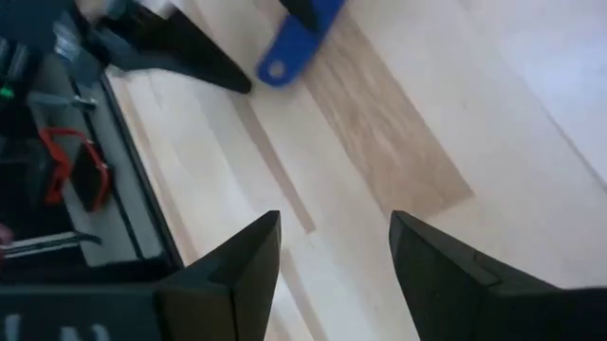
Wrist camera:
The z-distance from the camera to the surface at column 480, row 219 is 147 millimetres.
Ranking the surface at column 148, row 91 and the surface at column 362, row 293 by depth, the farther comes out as the surface at column 148, row 91.
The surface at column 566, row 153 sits 128 millimetres from the camera.
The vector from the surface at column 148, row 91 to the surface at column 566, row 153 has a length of 311 millimetres.
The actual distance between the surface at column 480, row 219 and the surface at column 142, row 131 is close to 292 millimetres.
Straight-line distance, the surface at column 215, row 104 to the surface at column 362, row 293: 173 millimetres.
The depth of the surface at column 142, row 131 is 295 millimetres.
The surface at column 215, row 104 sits 239 millimetres from the camera.
